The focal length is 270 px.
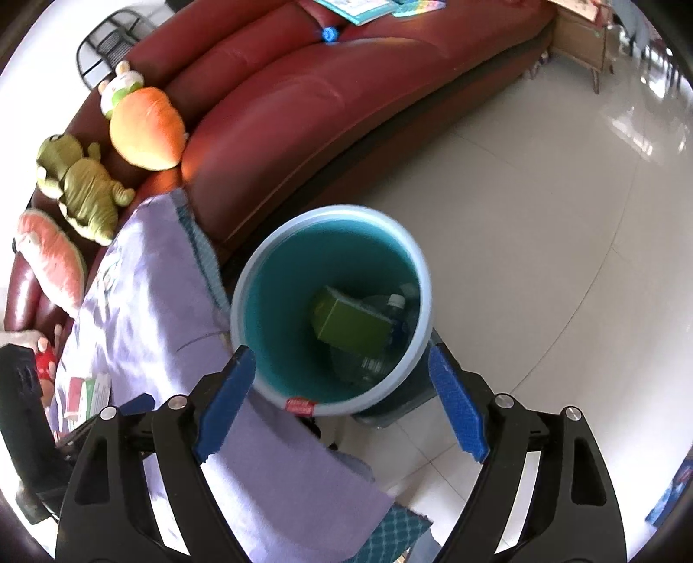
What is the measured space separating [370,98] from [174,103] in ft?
2.260

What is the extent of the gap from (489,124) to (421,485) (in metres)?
1.214

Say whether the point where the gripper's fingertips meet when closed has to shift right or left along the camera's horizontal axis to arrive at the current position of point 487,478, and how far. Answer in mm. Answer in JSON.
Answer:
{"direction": "right", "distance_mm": 33}

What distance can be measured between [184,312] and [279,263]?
142mm

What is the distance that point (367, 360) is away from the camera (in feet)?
1.396

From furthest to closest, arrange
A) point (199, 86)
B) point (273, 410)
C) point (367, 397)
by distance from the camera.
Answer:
point (199, 86) > point (273, 410) > point (367, 397)

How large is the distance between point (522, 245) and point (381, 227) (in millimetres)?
567

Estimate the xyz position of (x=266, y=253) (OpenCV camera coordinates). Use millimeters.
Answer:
(-97, -32, 328)

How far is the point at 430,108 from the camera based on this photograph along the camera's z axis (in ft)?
1.930

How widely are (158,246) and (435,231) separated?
68.8 centimetres

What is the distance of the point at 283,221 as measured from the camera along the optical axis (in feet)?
1.941

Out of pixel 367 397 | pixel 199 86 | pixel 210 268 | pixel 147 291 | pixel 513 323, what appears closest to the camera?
pixel 367 397

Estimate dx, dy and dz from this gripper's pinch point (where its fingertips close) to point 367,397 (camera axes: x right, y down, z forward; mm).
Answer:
(21, 68, 88)

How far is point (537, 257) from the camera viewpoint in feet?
1.926

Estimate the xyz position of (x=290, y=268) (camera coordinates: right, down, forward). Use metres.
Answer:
(-0.073, -0.015, 0.366)

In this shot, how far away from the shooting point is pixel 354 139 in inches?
20.56

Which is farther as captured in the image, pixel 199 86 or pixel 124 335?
pixel 199 86

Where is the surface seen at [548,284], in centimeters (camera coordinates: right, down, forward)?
(54.7, 1.5, 55.1)

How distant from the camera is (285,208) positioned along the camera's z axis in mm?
570

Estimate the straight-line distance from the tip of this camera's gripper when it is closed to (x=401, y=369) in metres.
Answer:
0.108

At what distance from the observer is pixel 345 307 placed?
1.162 ft

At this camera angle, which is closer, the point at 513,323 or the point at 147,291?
the point at 147,291

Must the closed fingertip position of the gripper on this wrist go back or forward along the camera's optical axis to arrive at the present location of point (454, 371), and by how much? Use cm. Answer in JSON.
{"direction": "back", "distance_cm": 4.2}

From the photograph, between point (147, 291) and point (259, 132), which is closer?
point (147, 291)

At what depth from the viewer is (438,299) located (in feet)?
2.167

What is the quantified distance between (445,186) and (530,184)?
29.8 centimetres

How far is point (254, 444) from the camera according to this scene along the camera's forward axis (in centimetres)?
20.6
